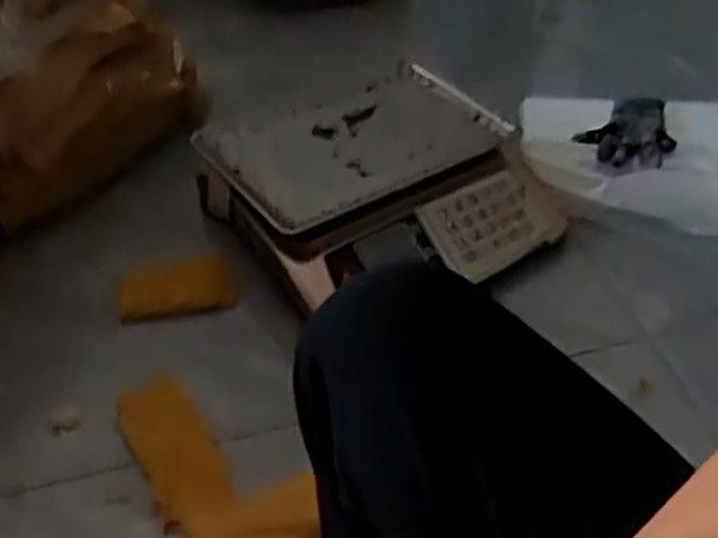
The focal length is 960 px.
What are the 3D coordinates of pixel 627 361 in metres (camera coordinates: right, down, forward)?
(0.284, 0.098, 1.018)

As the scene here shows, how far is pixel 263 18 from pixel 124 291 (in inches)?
28.47

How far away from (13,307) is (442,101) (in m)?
0.556

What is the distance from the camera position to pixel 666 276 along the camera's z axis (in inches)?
42.74

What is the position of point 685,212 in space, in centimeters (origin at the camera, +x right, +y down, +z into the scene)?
(38.8, -6.7, 114.1)

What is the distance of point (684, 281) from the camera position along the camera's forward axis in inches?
42.45

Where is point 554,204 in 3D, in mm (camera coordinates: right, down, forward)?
(229, -76, 1125)

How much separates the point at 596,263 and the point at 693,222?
0.134 meters

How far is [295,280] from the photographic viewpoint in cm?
105.5

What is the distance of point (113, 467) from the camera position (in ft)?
3.037

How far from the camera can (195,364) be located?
1.028 metres

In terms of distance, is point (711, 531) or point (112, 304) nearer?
point (711, 531)

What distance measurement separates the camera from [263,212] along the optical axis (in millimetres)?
1059

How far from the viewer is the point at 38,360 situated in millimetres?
1027

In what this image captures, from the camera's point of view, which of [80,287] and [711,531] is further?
[80,287]

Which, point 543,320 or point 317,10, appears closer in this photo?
point 543,320

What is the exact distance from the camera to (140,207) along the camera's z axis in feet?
3.900

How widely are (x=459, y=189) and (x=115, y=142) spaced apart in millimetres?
421

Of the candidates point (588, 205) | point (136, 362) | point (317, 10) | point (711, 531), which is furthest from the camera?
point (317, 10)

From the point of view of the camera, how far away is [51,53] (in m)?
1.117

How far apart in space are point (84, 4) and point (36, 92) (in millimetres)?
146

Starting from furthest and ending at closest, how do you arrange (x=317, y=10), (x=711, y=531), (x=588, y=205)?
(x=317, y=10) → (x=588, y=205) → (x=711, y=531)

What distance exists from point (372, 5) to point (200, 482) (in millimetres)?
1023
